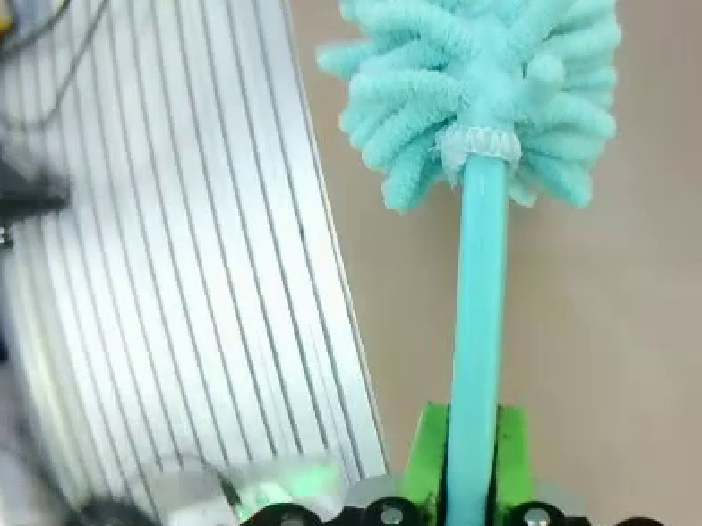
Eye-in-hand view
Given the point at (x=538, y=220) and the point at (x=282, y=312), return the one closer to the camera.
The point at (x=538, y=220).
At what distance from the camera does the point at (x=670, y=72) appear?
40.4 centimetres.
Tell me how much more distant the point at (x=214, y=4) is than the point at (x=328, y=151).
20.1 centimetres.
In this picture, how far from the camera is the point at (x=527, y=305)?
45.7 centimetres.
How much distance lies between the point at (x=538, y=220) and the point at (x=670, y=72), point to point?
14.4 centimetres.
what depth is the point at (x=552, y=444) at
45.9 centimetres.
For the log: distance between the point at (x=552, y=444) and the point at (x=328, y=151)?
27.2 centimetres.
